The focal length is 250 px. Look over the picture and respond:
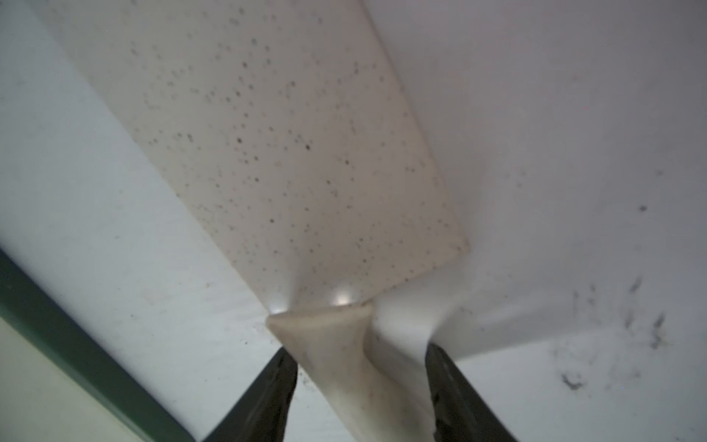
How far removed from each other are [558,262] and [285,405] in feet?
0.325

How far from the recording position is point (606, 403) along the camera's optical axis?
97 millimetres

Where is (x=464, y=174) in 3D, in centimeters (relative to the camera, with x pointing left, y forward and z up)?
(-3.0, 6.7, 1.2)

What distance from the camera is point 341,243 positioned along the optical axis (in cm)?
7.9

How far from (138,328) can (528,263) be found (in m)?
0.148

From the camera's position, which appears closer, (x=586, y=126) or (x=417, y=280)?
(x=586, y=126)

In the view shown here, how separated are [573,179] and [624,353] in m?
0.069

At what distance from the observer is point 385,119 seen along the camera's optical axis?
64mm

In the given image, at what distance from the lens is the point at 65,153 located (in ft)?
0.244

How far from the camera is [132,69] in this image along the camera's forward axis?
6.4cm

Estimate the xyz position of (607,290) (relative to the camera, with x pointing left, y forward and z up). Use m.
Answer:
(-0.080, 0.077, -0.020)

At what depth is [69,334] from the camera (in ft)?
0.338

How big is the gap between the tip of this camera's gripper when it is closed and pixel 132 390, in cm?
10.9

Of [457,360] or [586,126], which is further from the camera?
[457,360]

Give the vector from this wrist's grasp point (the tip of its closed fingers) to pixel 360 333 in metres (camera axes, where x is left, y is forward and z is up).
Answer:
(-0.002, -0.006, 0.013)

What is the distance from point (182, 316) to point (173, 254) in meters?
0.027

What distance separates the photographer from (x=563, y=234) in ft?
0.234

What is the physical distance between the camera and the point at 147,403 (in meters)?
0.119

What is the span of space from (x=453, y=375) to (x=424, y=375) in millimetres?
25

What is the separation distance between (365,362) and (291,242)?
0.174 feet

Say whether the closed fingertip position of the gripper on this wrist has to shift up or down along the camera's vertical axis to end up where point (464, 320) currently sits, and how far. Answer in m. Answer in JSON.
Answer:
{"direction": "up", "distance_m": 0.018}

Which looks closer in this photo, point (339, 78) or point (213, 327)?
point (339, 78)

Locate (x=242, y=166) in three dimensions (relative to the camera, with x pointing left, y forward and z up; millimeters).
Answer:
(32, 72, 15)

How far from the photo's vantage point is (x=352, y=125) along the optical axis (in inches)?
2.56

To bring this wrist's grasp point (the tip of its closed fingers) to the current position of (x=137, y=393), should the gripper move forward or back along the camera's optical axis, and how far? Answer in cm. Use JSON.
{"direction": "forward", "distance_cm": 2.2}
